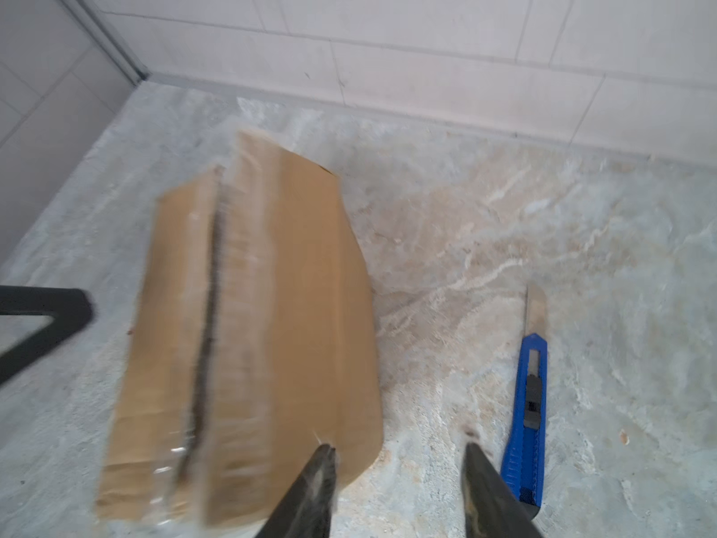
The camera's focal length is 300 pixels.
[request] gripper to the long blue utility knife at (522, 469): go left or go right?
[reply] Right for the long blue utility knife at (522, 469).
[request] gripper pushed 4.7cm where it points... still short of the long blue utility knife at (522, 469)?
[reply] yes
